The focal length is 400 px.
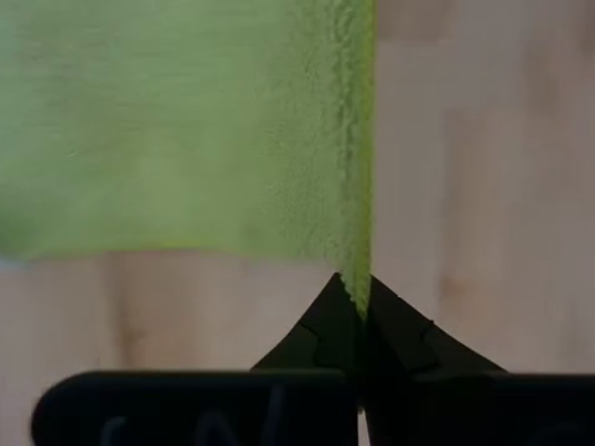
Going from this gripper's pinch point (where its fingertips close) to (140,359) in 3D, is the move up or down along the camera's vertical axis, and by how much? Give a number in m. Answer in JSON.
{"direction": "down", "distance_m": 0.056}

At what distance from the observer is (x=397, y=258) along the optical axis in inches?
9.36

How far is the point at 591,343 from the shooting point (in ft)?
0.932

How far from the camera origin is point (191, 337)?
229 mm

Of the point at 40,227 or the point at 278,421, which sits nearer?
the point at 278,421

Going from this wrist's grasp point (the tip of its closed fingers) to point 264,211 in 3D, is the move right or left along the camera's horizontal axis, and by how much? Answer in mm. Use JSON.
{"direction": "left", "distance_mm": 34}

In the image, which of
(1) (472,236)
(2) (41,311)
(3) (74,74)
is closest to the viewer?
(3) (74,74)

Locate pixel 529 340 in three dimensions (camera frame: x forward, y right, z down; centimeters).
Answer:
(27.2, 16.5, 8.3)

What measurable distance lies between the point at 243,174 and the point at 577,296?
9.69 inches

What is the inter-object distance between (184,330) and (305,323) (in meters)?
0.171

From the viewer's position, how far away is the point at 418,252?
0.785ft

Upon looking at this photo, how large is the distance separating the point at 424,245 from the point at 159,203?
0.152m

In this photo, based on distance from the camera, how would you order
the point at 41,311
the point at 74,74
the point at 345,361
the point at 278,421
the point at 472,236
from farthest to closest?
1. the point at 472,236
2. the point at 41,311
3. the point at 74,74
4. the point at 345,361
5. the point at 278,421

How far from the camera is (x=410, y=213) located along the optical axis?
9.13 inches

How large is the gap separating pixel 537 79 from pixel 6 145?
10.93 inches

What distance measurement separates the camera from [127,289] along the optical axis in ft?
0.709

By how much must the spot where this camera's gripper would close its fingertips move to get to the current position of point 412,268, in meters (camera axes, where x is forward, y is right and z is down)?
(0.133, 0.053, 0.007)

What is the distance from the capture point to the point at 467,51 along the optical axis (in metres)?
0.214

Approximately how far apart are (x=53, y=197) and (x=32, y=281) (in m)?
0.046

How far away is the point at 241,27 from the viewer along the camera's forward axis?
0.190 meters

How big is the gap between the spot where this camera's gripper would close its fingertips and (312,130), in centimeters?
11.7

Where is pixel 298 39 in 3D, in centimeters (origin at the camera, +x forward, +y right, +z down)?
(19.4, 0.1, -8.9)

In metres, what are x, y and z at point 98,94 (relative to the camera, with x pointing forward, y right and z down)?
(0.189, -0.091, -0.059)

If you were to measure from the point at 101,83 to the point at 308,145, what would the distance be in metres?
0.099

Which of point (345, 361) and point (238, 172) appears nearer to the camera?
point (345, 361)

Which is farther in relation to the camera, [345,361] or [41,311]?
[41,311]

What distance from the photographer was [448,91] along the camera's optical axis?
21.7 centimetres
